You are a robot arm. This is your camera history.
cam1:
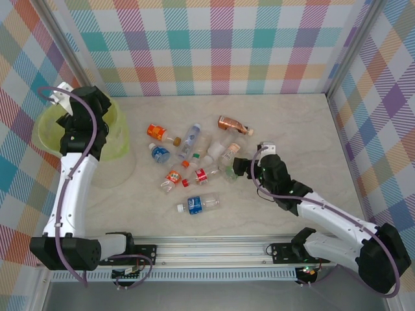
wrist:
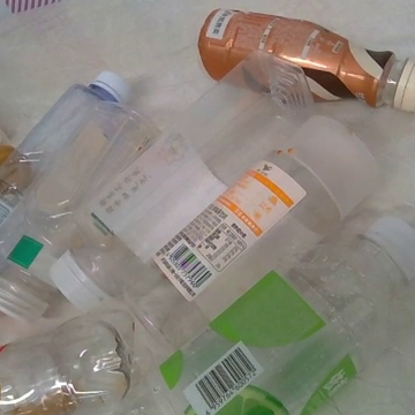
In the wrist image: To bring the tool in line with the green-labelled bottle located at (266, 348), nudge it right.
